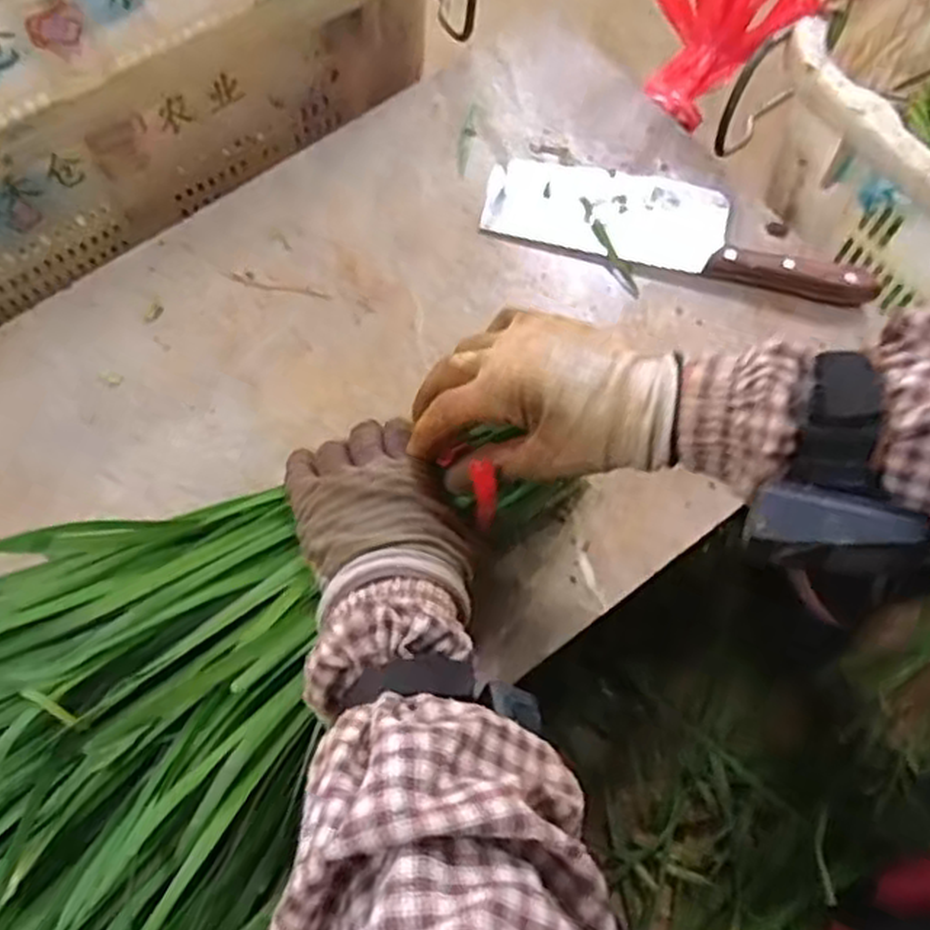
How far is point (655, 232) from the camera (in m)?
0.596
